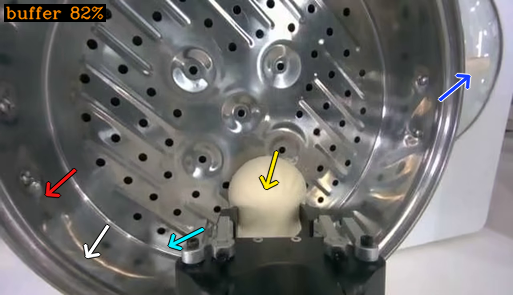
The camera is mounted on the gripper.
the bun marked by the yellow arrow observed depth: 22.3 centimetres
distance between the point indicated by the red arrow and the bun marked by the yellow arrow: 15.5 centimetres
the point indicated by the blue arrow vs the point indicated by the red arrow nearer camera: the point indicated by the red arrow
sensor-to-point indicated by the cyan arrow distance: 23.4 centimetres
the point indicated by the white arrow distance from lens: 17.6 centimetres
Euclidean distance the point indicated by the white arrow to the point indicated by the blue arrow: 57.8 centimetres
